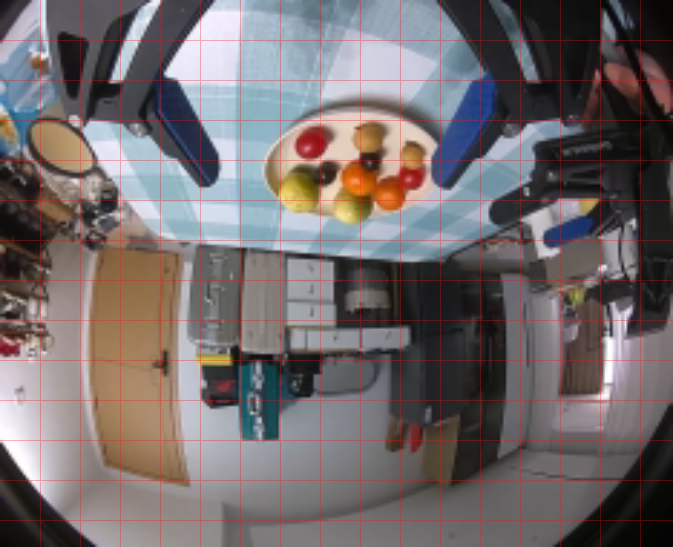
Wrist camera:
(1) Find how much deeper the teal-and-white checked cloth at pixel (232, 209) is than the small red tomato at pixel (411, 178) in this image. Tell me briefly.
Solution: About 13.6 centimetres.
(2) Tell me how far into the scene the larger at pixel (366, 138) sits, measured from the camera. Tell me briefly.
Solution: Depth: 22.3 centimetres.
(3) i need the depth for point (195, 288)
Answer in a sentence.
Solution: The depth is 177.8 centimetres.
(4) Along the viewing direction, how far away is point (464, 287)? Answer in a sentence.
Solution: The depth is 268.9 centimetres.
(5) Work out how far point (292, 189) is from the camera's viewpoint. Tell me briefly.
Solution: Roughly 28.6 centimetres.
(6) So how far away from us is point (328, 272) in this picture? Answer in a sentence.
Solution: The camera is 217.0 centimetres from point (328, 272).
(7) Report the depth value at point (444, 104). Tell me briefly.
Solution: Looks like 19.5 centimetres.
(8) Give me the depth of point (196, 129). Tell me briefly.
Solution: About 8.5 centimetres.
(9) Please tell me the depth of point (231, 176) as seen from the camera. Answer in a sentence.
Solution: It's about 31.9 centimetres away.
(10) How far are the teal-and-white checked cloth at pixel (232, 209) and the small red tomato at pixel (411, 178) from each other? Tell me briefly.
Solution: Around 29.0 centimetres.
